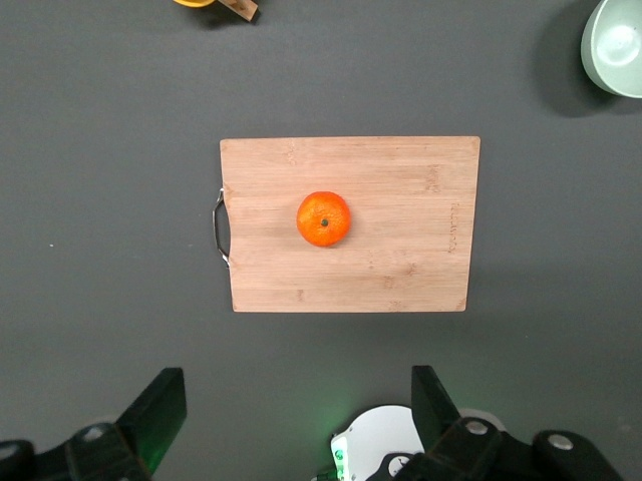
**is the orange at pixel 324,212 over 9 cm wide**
no

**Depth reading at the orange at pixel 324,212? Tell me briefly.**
Its depth is about 46.4 cm.

